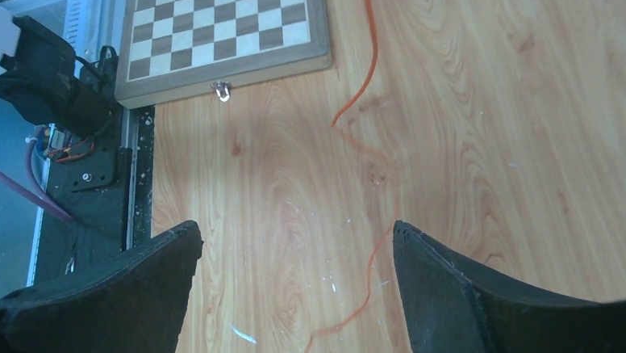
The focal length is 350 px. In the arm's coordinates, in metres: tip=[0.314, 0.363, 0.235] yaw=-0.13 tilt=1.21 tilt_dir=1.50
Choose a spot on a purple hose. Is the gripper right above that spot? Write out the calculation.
Purple hose: at (43, 203)
Spot straight below the gripper: (338, 276)
Gap right in the image ≈ -0.355 m
Gap up in the image ≈ 0.089 m
Image right, in the arm's axes = (cos(yaw), sin(yaw)) = (cos(-0.13), sin(-0.13)) = (0.992, -0.130)
Image up, in the arm's axes = (-sin(yaw), cos(yaw)) = (0.130, 0.992)
Move = gap right × image right + gap up × image up = -0.355 × (0.992, -0.130) + 0.089 × (0.130, 0.992) = (-0.341, 0.134) m
Target = tip + move = (0.314, 0.363) + (-0.341, 0.134) = (-0.027, 0.497) m
Length of the move = √((-0.341)² + 0.134²) = 0.366 m
Lined up (within 0.02 m)? 0.366 ≥ 0.02, so no
